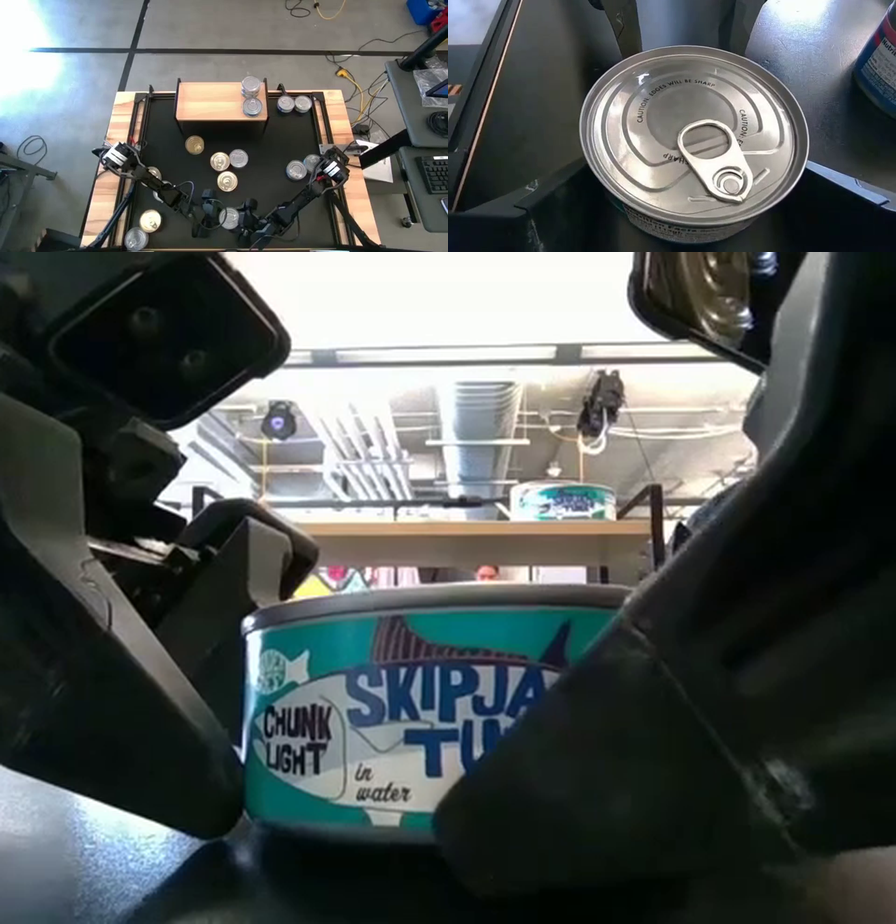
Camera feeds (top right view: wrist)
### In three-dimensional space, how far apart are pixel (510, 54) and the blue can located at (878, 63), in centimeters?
23.2 cm

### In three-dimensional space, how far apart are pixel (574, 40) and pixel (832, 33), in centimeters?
19.1 cm

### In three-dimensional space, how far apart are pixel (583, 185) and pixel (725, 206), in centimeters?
5.3 cm

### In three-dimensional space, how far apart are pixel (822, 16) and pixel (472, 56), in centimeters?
27.4 cm

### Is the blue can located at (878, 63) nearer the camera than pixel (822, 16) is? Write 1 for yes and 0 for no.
1

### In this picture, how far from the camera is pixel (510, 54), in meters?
0.167 m

